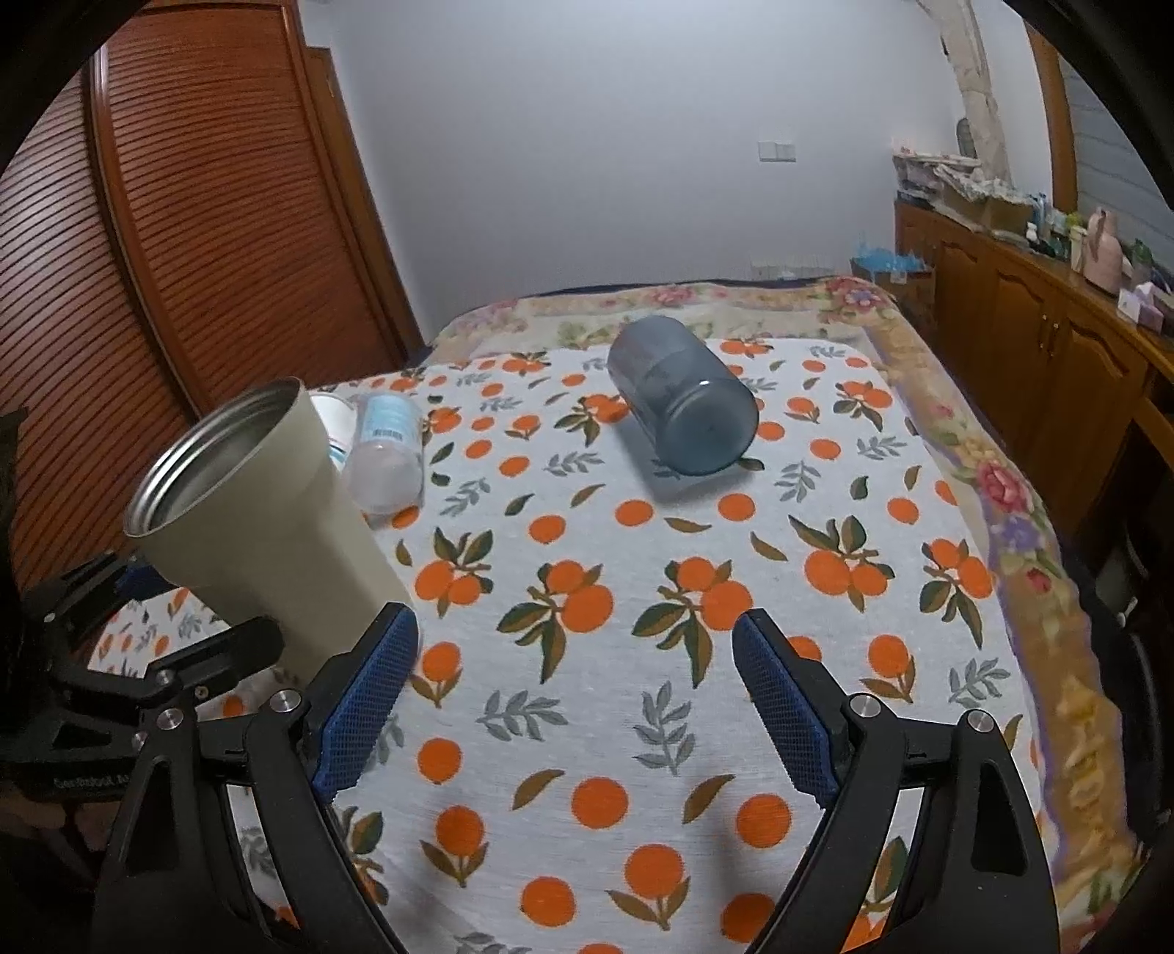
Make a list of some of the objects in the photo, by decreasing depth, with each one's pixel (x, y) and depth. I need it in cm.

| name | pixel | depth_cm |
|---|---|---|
| white cup | [338, 417] | 31.7 |
| clear plastic bottle | [383, 471] | 26.9 |
| clear plastic bottle | [698, 418] | 22.8 |

